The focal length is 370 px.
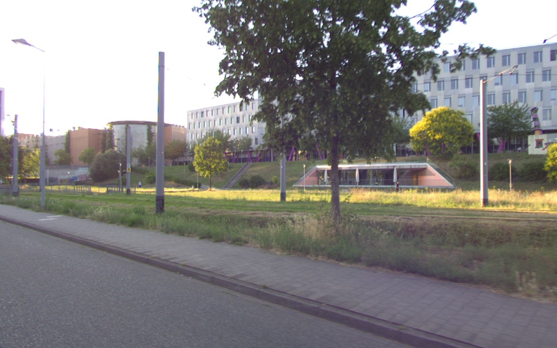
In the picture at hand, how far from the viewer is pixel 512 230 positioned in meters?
9.44

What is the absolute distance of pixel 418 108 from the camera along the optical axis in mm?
7717

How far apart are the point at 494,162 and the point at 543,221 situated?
2132 inches

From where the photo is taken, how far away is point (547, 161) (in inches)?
2093

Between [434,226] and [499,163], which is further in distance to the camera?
[499,163]

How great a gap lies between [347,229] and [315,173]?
7019 cm

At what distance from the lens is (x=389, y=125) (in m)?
6.83

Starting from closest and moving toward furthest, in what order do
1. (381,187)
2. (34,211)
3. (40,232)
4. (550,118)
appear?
(40,232) < (34,211) < (381,187) < (550,118)

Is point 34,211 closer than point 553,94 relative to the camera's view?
Yes

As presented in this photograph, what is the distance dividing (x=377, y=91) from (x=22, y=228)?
12241 mm

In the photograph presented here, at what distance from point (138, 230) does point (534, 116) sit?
2562 inches

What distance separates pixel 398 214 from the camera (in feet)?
41.8

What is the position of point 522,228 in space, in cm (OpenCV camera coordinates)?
(644, 139, 948)

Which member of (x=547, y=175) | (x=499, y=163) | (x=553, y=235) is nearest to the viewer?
(x=553, y=235)

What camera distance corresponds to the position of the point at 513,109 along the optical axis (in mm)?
60918

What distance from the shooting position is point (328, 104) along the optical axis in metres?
7.23

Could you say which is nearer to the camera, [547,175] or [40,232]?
[40,232]

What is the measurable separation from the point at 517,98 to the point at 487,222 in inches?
2952

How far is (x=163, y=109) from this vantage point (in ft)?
50.8

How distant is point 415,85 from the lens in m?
6.45

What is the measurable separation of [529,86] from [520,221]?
74.9 meters

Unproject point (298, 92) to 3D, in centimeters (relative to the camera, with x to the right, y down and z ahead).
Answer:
(37, -140, 652)

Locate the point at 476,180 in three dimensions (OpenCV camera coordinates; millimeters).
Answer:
(29273, 944, 53396)
